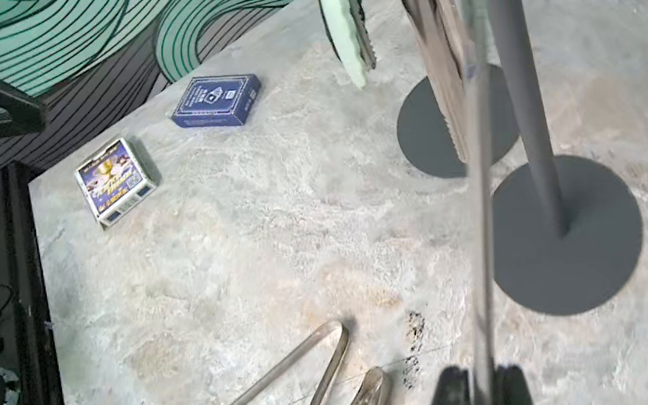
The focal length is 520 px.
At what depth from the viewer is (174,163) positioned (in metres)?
0.68

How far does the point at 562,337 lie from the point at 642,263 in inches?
3.46

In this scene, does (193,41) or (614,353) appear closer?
(614,353)

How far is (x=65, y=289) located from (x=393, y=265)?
1.158 feet

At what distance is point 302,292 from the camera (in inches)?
20.89

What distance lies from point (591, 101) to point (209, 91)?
45.8cm

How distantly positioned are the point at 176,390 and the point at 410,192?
25.4cm

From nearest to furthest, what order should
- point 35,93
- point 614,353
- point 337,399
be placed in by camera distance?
point 614,353
point 337,399
point 35,93

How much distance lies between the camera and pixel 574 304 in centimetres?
41.1

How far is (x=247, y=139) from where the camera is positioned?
2.139 ft

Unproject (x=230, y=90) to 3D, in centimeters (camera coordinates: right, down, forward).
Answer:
(-10.6, -12.9, 68.1)

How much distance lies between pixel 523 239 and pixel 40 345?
483mm

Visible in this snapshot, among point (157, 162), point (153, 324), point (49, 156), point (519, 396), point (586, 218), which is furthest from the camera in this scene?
point (49, 156)

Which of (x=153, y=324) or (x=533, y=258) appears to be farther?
(x=153, y=324)

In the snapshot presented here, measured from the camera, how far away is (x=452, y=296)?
463 mm

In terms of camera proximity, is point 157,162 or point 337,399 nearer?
point 337,399

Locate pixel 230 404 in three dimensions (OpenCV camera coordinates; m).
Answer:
(-0.067, 0.151, 0.513)

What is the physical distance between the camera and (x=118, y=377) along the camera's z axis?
577 millimetres

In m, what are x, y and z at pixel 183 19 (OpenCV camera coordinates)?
(-0.184, -0.235, 0.767)

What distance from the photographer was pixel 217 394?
0.52 meters

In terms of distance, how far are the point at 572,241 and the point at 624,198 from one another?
61mm

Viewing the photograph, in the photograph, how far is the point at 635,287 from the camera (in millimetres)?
394

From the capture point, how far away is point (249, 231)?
0.59 metres
